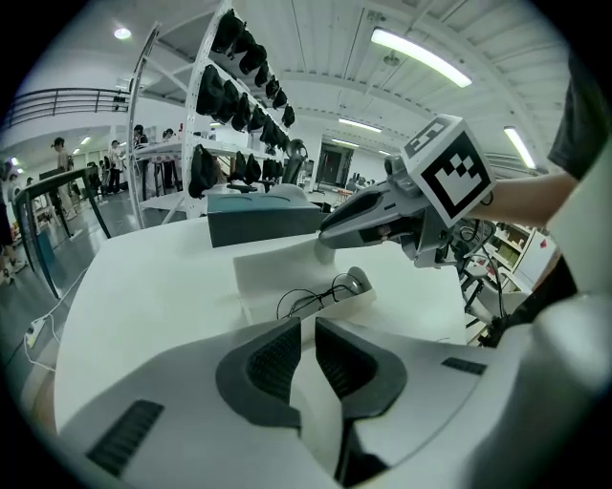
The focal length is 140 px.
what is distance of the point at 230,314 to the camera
About 0.144m from the camera.

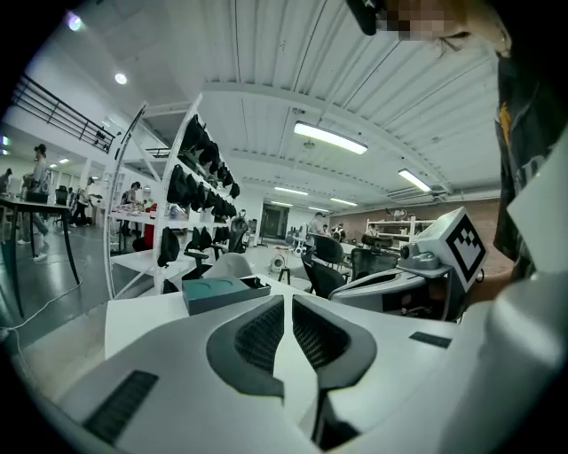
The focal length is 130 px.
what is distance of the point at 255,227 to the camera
About 4.280m from the camera.

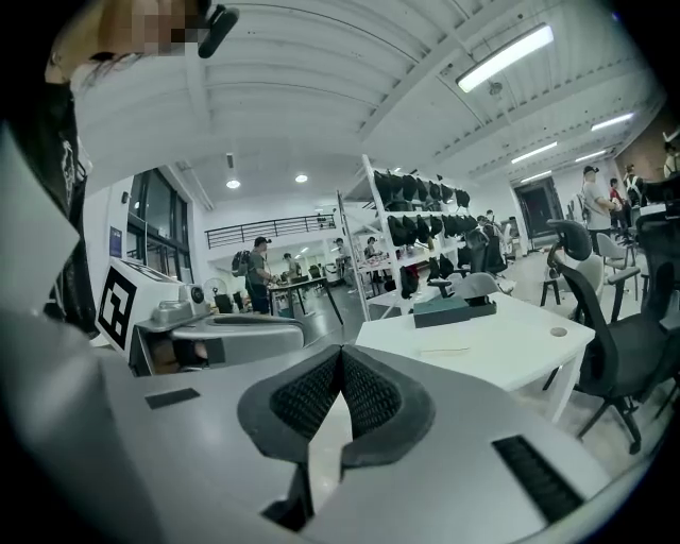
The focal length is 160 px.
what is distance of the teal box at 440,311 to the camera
About 0.619m from the camera.

